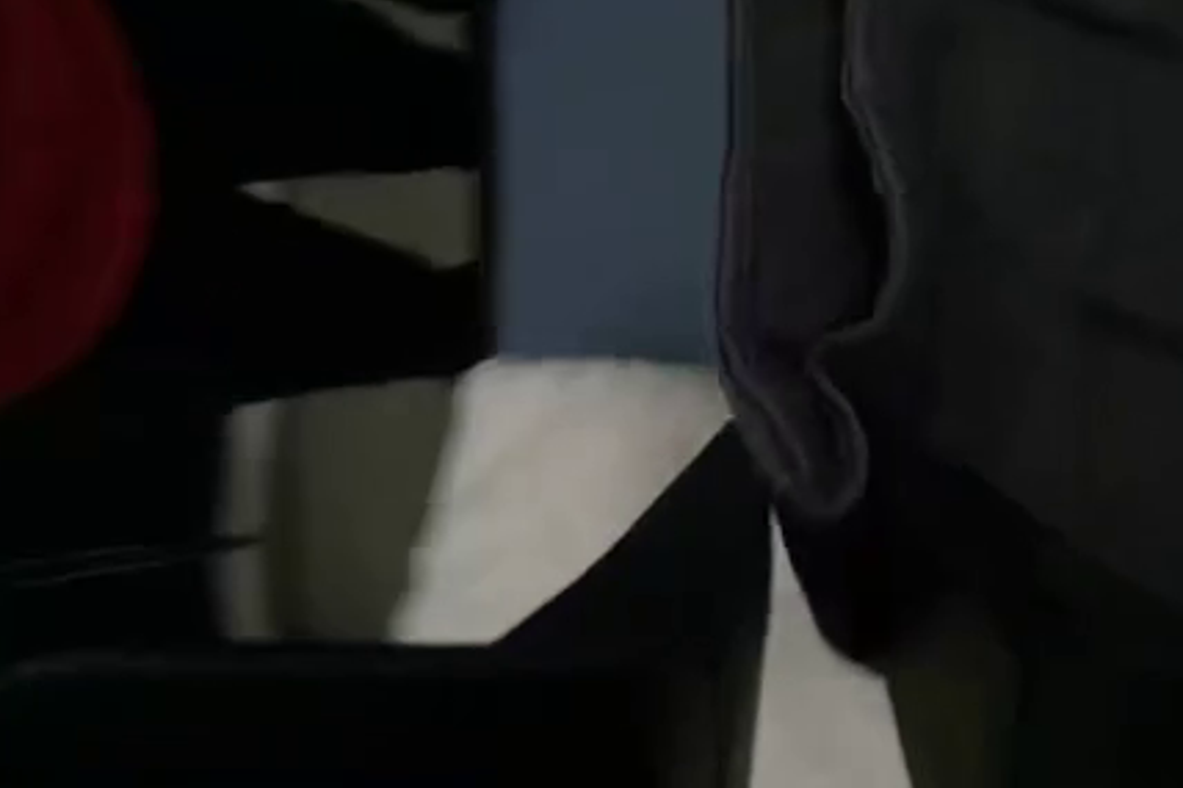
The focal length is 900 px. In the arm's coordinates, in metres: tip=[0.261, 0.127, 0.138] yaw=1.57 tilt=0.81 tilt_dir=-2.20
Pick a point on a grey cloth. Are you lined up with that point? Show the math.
Grey cloth: at (1165, 266)
Where the gripper would land, going straight down: (1039, 423)
Gap right in the image ≈ 0.014 m
Gap up in the image ≈ 0.031 m
Image right, in the arm's axes = (cos(yaw), sin(yaw)) = (cos(1.57), sin(1.57)) = (0.001, 1.000)
Image up, in the arm's axes = (-sin(yaw), cos(yaw)) = (-1.000, 0.001)
Move = gap right * image right + gap up * image up = 0.014 * (0.001, 1.000) + 0.031 * (-1.000, 0.001) = (-0.031, 0.014) m
New position = tip + move = (0.261, 0.127) + (-0.031, 0.014) = (0.230, 0.141) m
Distance to move = sqrt((-0.031)^2 + 0.014^2) = 0.034 m
Lined up (within 0.02 m)? 0.034 >= 0.02, so no
